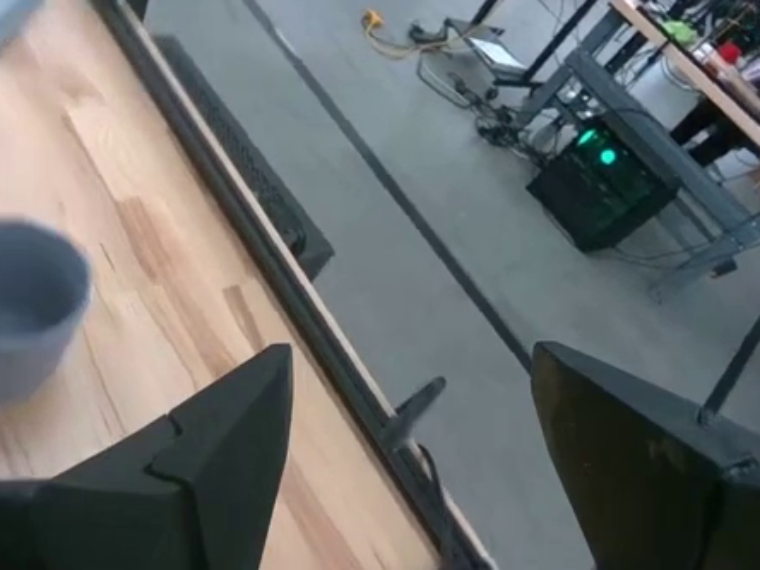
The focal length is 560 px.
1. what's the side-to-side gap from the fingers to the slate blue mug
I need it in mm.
left by 243
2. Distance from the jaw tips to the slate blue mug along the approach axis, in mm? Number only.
237
